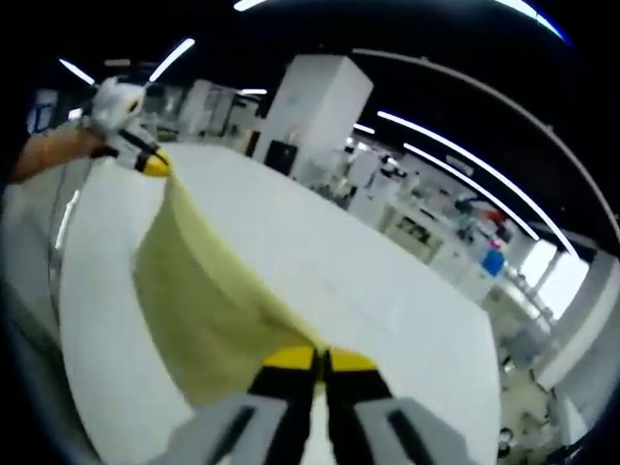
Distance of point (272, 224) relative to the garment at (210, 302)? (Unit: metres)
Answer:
0.542
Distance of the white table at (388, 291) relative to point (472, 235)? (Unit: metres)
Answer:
5.880
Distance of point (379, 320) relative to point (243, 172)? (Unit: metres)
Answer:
1.048
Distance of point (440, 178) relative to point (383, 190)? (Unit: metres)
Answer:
4.860
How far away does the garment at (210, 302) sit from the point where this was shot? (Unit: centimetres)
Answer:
14.0
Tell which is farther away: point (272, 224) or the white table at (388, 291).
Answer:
point (272, 224)
